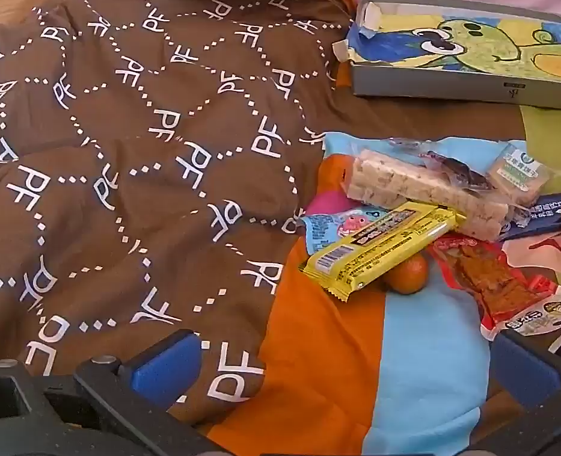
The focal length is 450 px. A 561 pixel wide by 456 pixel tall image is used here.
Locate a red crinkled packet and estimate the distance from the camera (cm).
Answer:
(492,285), 26.5 cm

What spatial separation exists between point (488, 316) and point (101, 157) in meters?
0.29

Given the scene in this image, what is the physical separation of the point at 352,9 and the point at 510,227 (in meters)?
0.39

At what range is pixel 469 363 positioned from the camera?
22.4cm

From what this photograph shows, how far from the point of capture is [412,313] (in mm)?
268

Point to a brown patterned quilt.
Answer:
(71, 142)

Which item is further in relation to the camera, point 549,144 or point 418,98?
point 418,98

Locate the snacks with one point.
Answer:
(462,225)

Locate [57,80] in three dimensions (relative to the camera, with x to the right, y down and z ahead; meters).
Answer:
(-0.203, -0.128, 0.351)

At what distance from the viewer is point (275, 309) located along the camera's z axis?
25.5 centimetres

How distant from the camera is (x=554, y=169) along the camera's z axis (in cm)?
35.4

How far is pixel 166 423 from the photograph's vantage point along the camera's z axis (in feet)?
0.24

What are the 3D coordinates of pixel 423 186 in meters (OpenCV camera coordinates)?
(0.108, -0.032, 0.330)

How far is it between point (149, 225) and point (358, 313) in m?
0.16

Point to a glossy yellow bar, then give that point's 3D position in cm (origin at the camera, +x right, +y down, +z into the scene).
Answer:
(380, 246), at (6.2, 1.2, 27.6)

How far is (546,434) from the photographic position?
0.06 meters

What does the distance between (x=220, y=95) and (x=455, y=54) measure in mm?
304

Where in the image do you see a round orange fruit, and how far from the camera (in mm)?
(409,275), 283 mm

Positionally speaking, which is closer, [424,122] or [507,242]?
[507,242]

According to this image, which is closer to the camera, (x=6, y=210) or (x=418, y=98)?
(x=6, y=210)

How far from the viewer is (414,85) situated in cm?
42.1

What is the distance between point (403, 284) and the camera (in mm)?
285
